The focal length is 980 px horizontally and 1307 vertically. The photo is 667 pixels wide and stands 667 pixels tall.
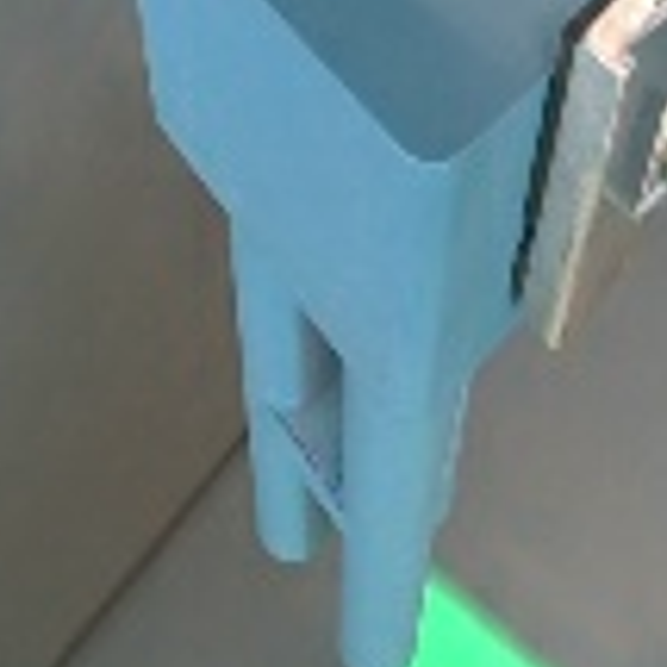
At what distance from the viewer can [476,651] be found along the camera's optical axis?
0.38 metres

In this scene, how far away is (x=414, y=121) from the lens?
0.12 metres

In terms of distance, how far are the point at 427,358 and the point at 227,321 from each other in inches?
13.05

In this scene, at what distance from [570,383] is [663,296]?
70mm

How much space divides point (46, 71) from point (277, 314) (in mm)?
262

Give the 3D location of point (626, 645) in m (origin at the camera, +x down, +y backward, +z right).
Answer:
(0.103, -0.435, 0.129)

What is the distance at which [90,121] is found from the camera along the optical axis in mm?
425

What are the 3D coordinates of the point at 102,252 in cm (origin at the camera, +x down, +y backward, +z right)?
(-2.7, -43.0, -10.2)

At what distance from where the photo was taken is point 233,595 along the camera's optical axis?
444 mm

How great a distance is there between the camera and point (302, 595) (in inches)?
17.50

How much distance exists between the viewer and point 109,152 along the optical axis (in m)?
0.43

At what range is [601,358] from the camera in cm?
50.2

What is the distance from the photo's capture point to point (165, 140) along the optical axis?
1.461 feet

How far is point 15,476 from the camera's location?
16.15 inches

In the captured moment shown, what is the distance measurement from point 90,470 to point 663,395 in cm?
28.1

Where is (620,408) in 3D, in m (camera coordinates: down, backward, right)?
(0.028, -0.489, 0.143)

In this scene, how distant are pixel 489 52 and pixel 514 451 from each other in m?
0.36
